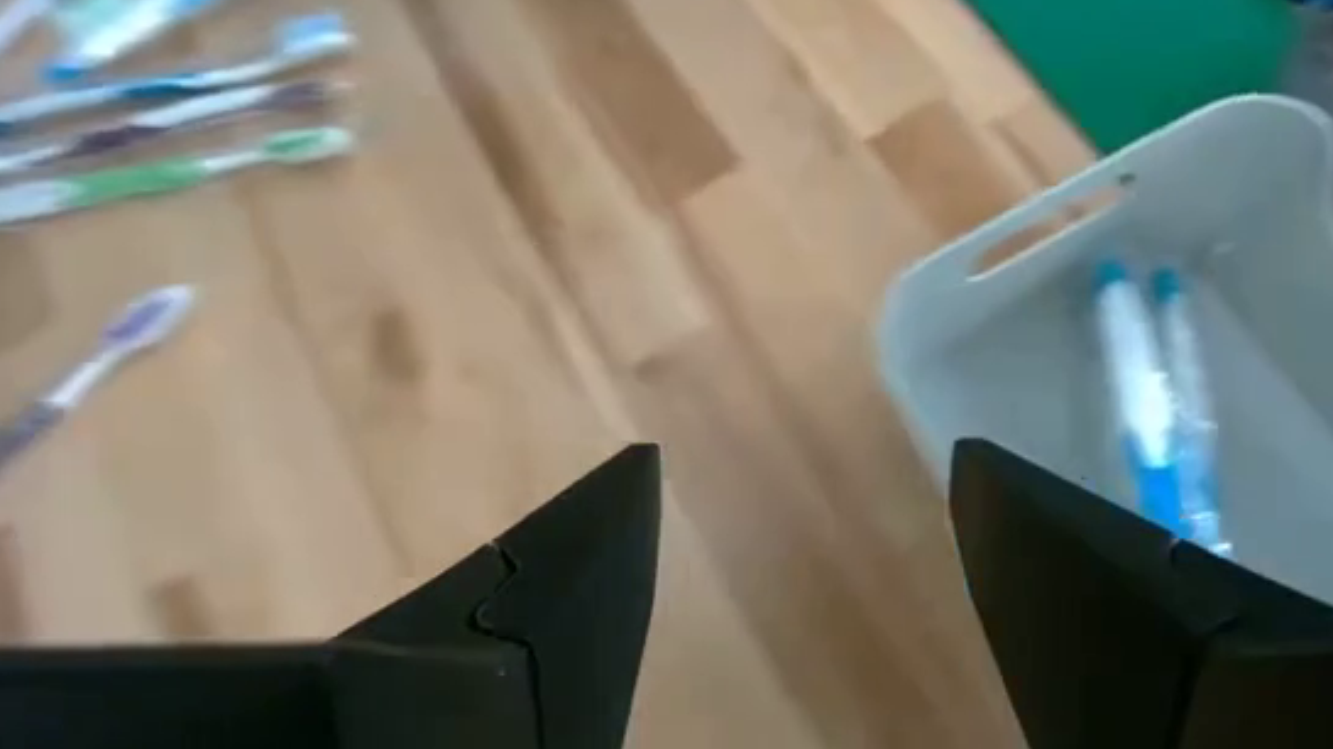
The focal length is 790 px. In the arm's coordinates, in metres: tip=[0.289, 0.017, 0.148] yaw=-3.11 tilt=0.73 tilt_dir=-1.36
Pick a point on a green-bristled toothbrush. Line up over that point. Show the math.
Green-bristled toothbrush: pixel (20, 201)
Spot straight below the gripper: (855, 556)
Error right in the picture ≈ -0.346 m
Error up in the picture ≈ 0.147 m
Picture right, in the arm's axes = (cos(yaw), sin(yaw)) = (cos(-3.11), sin(-3.11)) = (-1.000, -0.032)
Picture up, in the arm's axes = (-sin(yaw), cos(yaw)) = (0.032, -1.000)
Move = error right × picture right + error up × picture up = -0.346 × (-1.000, -0.032) + 0.147 × (0.032, -1.000) = (0.351, -0.136) m
New position = tip + move = (0.289, 0.017) + (0.351, -0.136) = (0.640, -0.119) m
Distance to move = √(0.351² + (-0.136)²) = 0.376 m
Lined up already (within 0.02 m)? 0.376 ≥ 0.02, so no
